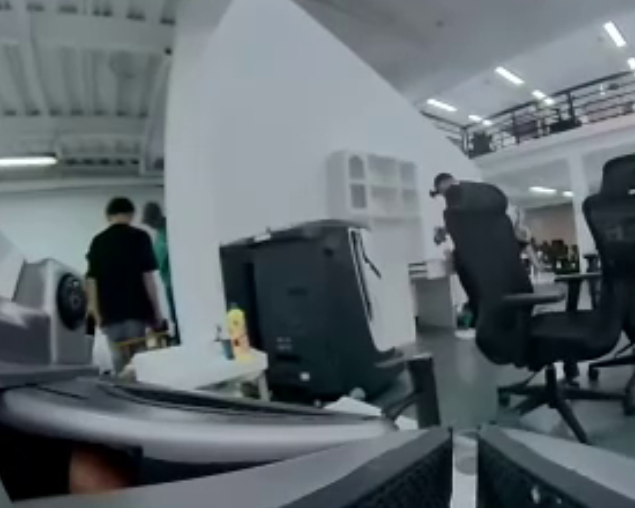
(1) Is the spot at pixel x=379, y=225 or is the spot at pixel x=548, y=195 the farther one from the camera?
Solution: spot at pixel x=548, y=195
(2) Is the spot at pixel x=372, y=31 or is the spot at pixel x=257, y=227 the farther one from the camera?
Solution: spot at pixel x=372, y=31
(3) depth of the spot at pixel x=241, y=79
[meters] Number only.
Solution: 2.82
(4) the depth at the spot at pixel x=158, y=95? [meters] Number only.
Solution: 2.93
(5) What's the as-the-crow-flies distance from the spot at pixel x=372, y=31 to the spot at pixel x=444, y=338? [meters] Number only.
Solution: 5.84
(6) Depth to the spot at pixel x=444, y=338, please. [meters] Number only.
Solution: 2.99
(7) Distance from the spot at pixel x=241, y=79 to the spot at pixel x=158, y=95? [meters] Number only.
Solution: 0.73
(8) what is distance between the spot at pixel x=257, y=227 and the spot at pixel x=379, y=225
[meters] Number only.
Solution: 1.13
